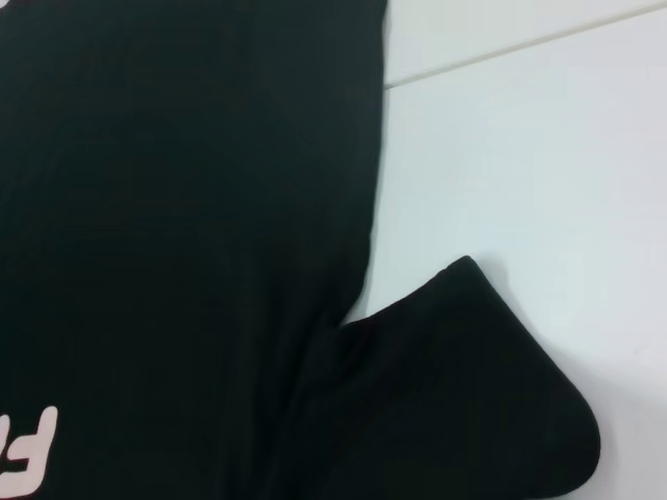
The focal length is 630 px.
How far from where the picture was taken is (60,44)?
57.5cm

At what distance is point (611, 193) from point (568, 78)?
73 mm

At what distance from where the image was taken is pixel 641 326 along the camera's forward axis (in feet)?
0.797

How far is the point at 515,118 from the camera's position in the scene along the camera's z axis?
1.042 feet

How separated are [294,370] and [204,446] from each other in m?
0.056

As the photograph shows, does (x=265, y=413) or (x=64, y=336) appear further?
(x=64, y=336)

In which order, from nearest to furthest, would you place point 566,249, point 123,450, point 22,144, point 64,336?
point 566,249
point 123,450
point 64,336
point 22,144

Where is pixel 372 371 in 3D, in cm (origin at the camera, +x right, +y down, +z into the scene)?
(1.4, 5.3, 27.8)

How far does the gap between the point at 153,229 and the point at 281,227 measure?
3.80 inches

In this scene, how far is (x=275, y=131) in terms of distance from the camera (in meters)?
0.390

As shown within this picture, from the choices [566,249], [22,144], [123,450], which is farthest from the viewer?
[22,144]

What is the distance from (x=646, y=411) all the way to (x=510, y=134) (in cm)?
14.6

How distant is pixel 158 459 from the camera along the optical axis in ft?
1.015

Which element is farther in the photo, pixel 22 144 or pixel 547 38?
pixel 22 144

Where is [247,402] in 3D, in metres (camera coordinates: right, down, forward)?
(-0.044, 0.072, 0.302)

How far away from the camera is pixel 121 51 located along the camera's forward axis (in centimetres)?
52.1

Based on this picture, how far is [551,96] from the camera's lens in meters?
0.314

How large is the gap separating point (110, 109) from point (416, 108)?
0.256 meters

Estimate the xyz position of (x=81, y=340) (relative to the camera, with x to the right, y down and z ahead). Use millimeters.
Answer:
(-152, 52, 374)

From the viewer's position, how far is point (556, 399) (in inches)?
9.58

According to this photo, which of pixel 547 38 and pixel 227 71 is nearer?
pixel 547 38

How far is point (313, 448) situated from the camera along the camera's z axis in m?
0.275

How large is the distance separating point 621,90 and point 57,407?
33.8 cm
